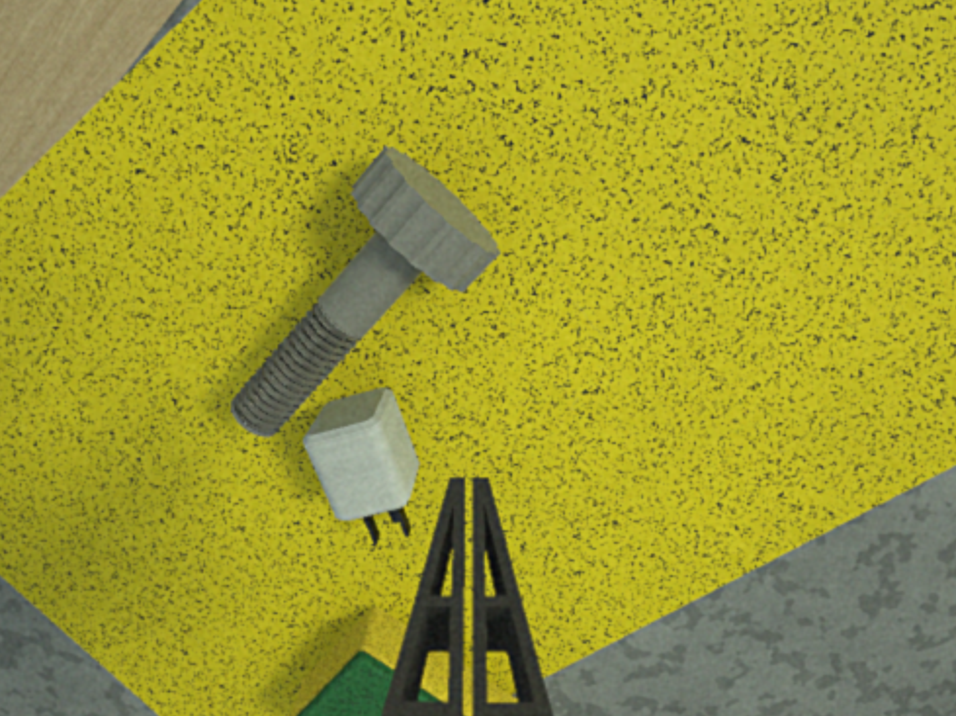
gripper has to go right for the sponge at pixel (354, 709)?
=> No.
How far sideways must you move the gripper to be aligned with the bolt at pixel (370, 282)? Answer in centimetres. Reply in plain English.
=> The side-to-side move that centers the gripper on the bolt at pixel (370, 282) is 3.2 centimetres left.
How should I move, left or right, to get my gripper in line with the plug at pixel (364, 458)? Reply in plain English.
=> The plug at pixel (364, 458) is positioned to the gripper's left.
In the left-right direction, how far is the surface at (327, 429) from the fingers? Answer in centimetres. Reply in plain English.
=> To be in line with the surface at (327, 429), the fingertips should slide 5.0 centimetres left.
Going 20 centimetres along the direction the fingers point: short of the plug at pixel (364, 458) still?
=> No.
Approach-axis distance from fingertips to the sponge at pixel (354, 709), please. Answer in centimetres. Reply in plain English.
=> Moving straight along its axis, the tool tip reaches the level of the sponge at pixel (354, 709) after 7.3 centimetres.
